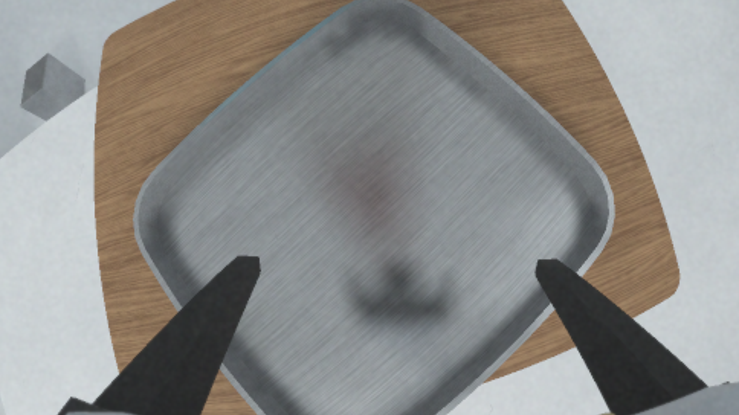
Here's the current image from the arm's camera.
Relative to the gripper's fingertips, the spot at pixel (31, 391) is positioned 36.0 cm left, 21.2 cm down and 4.9 cm forward.
Pointing the fingers straight at the spot at pixel (278, 379) calls for a shift of 7.0 cm left and 12.9 cm down.
Along where the gripper points, the separation between its tips and the spot at pixel (278, 379) is 7.1 cm.
In the gripper's forward direction, the gap from the tips to the tray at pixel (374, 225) measures 12.1 cm.
Relative to the end effector, the spot at pixel (341, 194) falls on the left.
Depth-wise, along the approach, the spot at pixel (341, 194) lies in front of the fingers by 13.3 cm.
